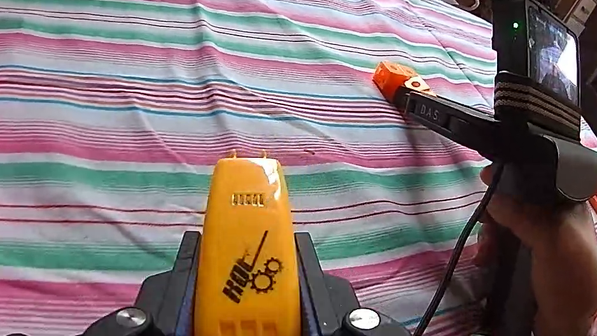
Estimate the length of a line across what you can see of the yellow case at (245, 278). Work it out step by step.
Real span ≈ 2.5 cm
Endpoints: (196, 278), (297, 278)
Apparent span = 297 - 196 = 101 px
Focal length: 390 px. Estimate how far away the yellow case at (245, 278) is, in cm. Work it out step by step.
Distance = focal length × real span / apparent span = 390 × 2.5 / 101 = 9.7 cm
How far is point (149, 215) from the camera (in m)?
0.184
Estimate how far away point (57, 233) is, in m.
0.160
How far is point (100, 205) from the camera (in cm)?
17.9
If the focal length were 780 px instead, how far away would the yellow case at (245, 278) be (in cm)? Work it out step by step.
Distance = focal length × real span / apparent span = 780 × 2.5 / 101 = 19.3 cm
